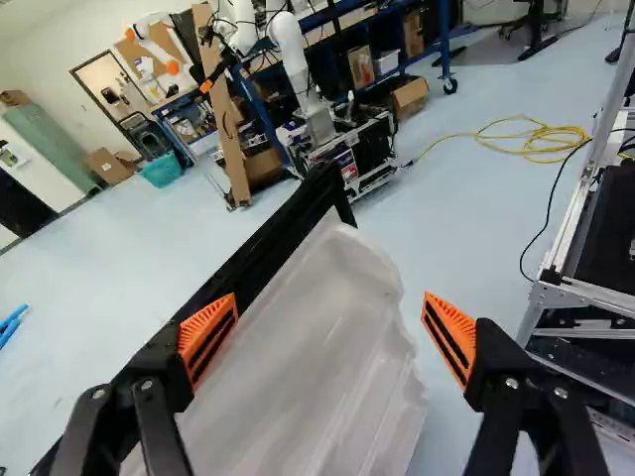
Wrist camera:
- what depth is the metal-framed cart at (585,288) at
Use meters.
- 0.32m
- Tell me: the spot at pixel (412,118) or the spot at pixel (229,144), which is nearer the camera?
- The spot at pixel (229,144)
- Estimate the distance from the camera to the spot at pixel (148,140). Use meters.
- 3.60m
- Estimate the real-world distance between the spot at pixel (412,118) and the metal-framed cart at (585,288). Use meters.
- 2.28m
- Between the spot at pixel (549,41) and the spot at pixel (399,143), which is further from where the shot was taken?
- The spot at pixel (549,41)
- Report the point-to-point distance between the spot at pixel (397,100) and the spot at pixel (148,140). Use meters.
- 3.71m
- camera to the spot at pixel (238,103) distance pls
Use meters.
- 2.30m
